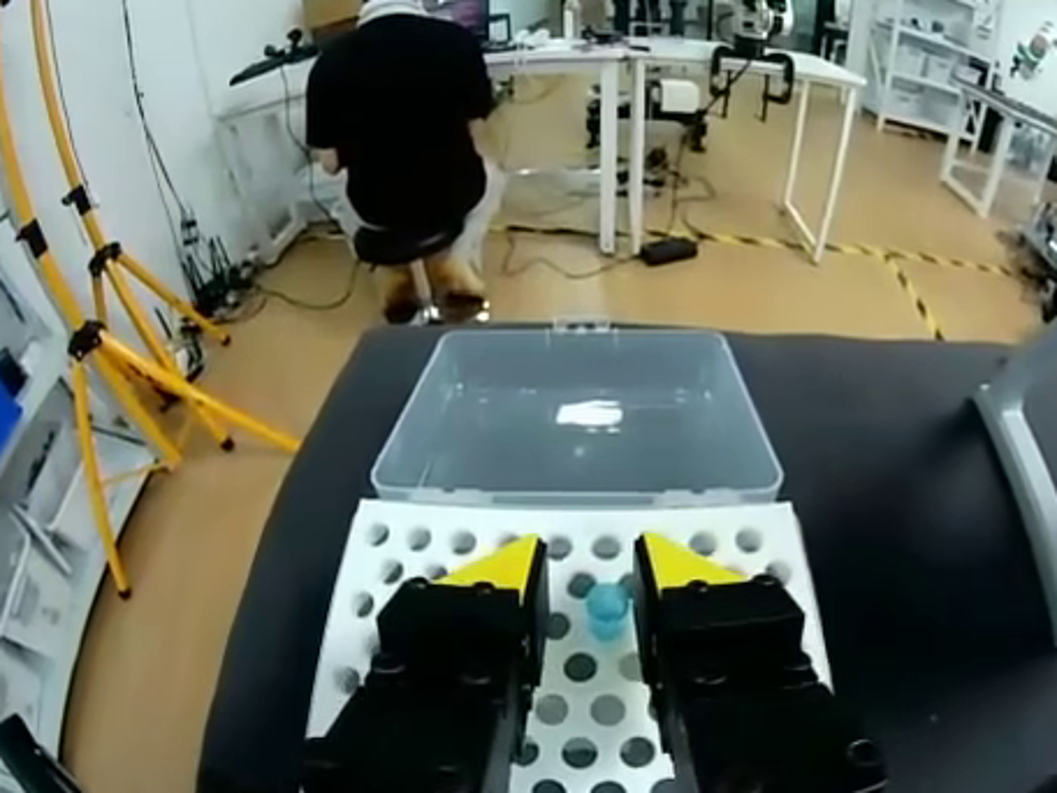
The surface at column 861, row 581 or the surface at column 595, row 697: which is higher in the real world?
The surface at column 595, row 697
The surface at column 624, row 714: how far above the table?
6.5 cm
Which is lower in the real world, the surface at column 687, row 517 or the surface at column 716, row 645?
The surface at column 687, row 517
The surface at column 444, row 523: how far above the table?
6.6 cm
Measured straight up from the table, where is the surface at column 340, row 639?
6.5 cm
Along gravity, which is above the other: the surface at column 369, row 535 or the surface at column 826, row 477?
The surface at column 369, row 535
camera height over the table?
18.8 cm
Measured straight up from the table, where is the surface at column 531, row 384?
1.5 cm
